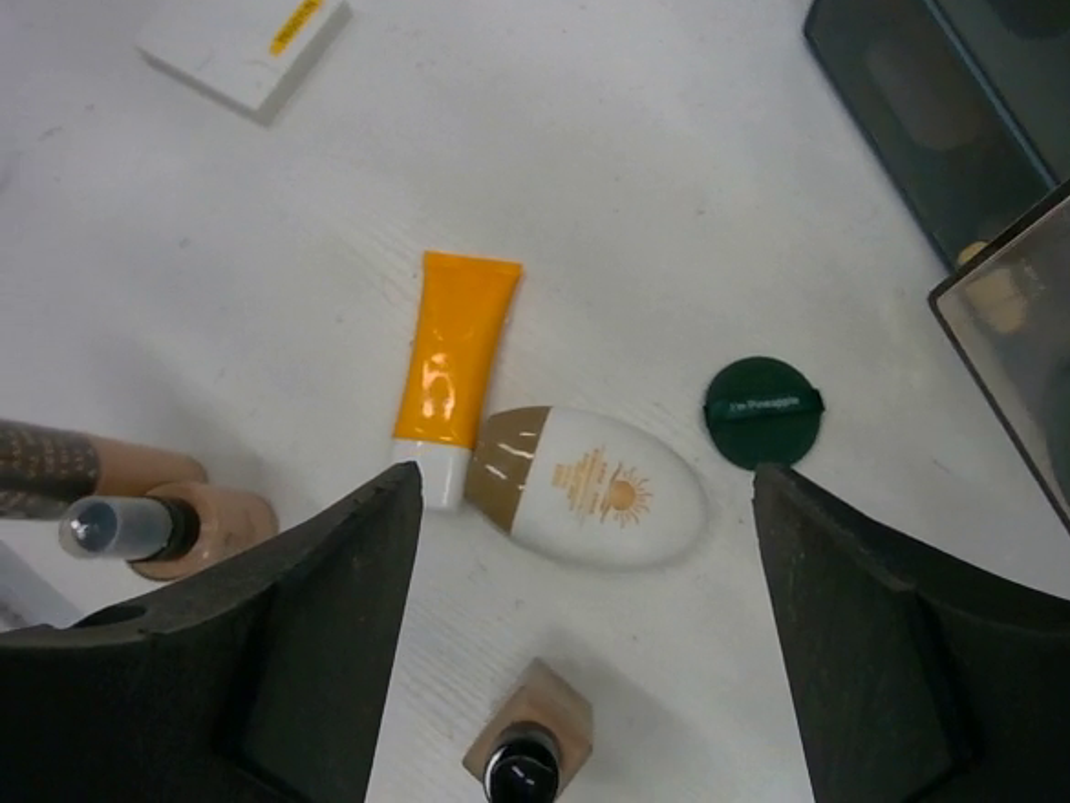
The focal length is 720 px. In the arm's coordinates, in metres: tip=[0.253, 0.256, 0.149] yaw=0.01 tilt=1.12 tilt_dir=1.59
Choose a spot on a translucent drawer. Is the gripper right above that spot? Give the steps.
Translucent drawer: pixel (1052, 346)
Spot straight below the gripper: (593, 525)
Error right in the image ≈ 0.180 m
Error up in the image ≈ 0.064 m
Image right, in the arm's axes = (cos(yaw), sin(yaw)) = (cos(0.01), sin(0.01)) = (1.000, 0.010)
Image up, in the arm's axes = (-sin(yaw), cos(yaw)) = (-0.010, 1.000)
Move = error right × image right + error up × image up = 0.180 × (1.000, 0.010) + 0.064 × (-0.010, 1.000) = (0.179, 0.066) m
New position = tip + move = (0.253, 0.256) + (0.179, 0.066) = (0.432, 0.322) m
Length of the move = √(0.179² + 0.066²) = 0.191 m
Lined up (within 0.02 m)? 0.191 ≥ 0.02, so no
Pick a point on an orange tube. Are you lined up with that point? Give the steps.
Orange tube: pixel (449, 370)
Spot straight below the gripper: (593, 525)
Error right in the image ≈ -0.061 m
Error up in the image ≈ 0.066 m
Image right, in the arm's axes = (cos(yaw), sin(yaw)) = (cos(0.01), sin(0.01)) = (1.000, 0.010)
Image up, in the arm's axes = (-sin(yaw), cos(yaw)) = (-0.010, 1.000)
Move = error right × image right + error up × image up = -0.061 × (1.000, 0.010) + 0.066 × (-0.010, 1.000) = (-0.062, 0.065) m
New position = tip + move = (0.253, 0.256) + (-0.062, 0.065) = (0.191, 0.321) m
Length of the move = √((-0.062)² + 0.065²) = 0.090 m
Lined up (within 0.02 m)? 0.090 ≥ 0.02, so no
